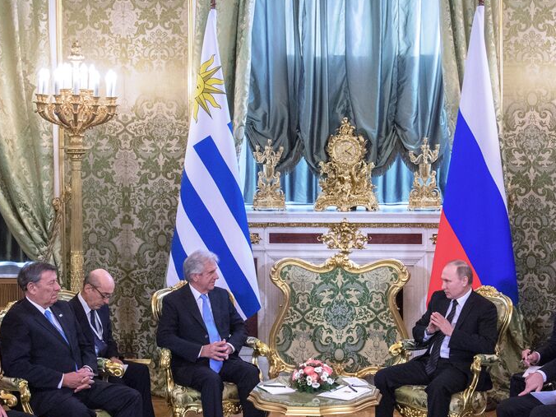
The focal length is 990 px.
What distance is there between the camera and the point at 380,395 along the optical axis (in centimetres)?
571

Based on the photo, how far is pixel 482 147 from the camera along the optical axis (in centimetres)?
692

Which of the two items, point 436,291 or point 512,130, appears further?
point 512,130

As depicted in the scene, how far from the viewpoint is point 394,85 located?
313 inches

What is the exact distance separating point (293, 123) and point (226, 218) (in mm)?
1270

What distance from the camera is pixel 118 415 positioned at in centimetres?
559

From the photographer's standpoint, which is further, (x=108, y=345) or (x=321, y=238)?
(x=321, y=238)

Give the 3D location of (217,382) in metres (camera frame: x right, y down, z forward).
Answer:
(-0.36, 1.03, 5.90)

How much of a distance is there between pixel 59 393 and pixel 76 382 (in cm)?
11

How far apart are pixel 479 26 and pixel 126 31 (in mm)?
2816

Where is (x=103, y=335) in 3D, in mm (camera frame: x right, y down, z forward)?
(-1088, 790, 6212)

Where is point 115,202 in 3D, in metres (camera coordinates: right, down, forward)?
(-1.31, -0.05, 8.03)

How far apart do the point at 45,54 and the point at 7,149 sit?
81cm

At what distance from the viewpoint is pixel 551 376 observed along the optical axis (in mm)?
5557

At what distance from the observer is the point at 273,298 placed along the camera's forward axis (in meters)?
7.58

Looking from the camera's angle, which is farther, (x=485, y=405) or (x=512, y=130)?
(x=512, y=130)

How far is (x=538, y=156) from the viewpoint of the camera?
7.56m

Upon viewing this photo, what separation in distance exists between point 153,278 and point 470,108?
2904 millimetres

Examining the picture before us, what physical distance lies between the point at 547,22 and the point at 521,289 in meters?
2.07

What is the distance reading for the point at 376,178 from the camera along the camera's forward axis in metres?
8.11

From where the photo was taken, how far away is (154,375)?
772cm
